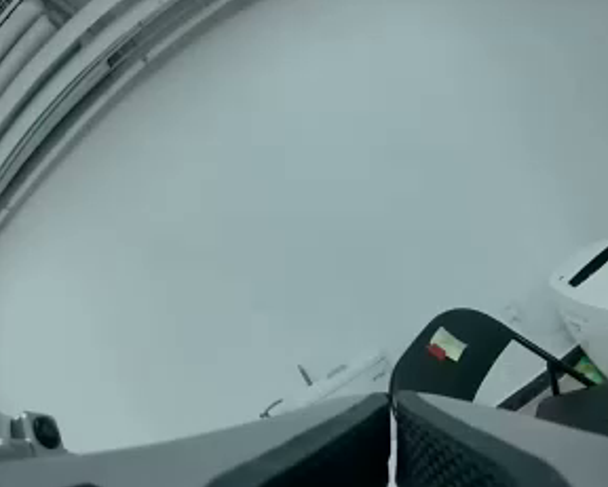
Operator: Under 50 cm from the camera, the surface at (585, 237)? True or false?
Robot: false
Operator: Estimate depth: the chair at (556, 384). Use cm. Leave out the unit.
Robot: 67
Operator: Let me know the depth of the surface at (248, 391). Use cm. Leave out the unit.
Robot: 148
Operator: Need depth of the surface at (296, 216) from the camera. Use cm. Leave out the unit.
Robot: 146
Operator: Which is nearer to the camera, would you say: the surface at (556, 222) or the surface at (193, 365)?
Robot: surface at (556, 222)
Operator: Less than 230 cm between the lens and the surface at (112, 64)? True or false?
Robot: true
